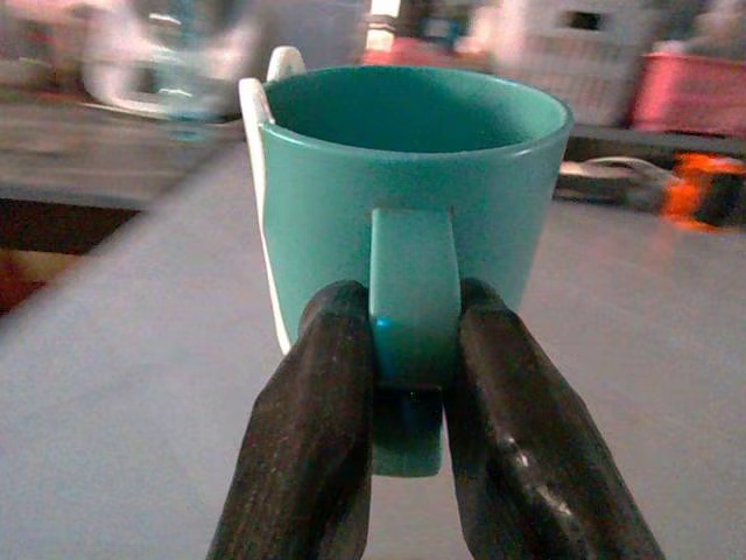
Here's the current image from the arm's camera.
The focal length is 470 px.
How wide should I open the fingers to get around the handle @ (415,294), in centimetres? Number only.
1.4
Say the depth of the mug @ (405,180). Measure in centimetres. Number only.
8.8
Depth of the handle @ (415,294) from the viewer, in centimetres? Number only.
7.5
